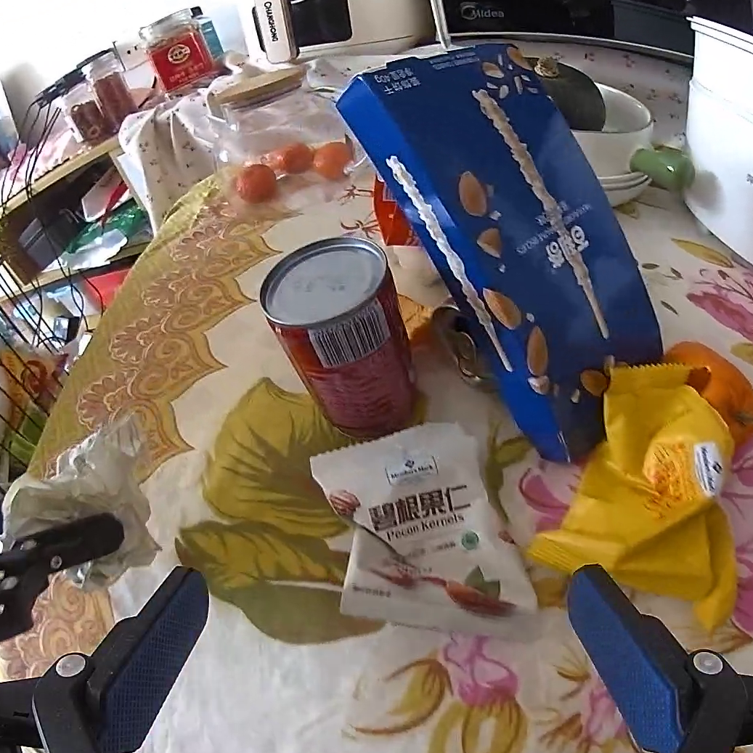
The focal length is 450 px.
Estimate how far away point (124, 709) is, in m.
0.064
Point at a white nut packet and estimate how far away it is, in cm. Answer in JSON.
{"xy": [429, 522], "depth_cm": 17.7}
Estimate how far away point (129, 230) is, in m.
0.587
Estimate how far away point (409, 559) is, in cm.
17.1
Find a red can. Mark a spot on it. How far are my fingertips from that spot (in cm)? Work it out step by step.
Where the fingertips would meet: pixel (393, 567), depth ≈ 12.9 cm
Red can: pixel (343, 339), depth ≈ 15.3 cm
Forward = object depth - fingertip depth = 15.3 - 12.9 = 2.4 cm
Right of the fingertips ≈ -1.7 cm
Down from the fingertips ≈ -7.3 cm
Total distance = sqrt(forward^2 + right^2 + down^2) = sqrt(2.4^2 + (-1.7)^2 + (-7.3)^2) = 7.9 cm
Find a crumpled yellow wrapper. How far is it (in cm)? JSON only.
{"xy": [655, 506], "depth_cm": 14.9}
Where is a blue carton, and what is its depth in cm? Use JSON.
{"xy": [502, 239], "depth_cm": 14.3}
